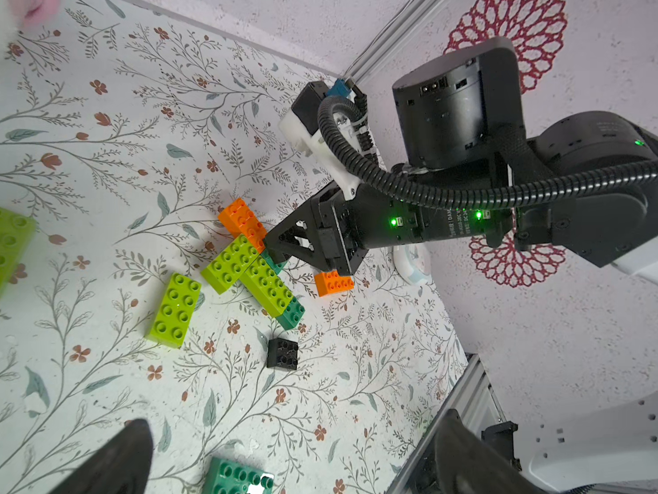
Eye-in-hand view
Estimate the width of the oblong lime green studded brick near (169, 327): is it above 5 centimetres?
No
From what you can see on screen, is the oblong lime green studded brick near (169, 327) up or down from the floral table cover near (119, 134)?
Down
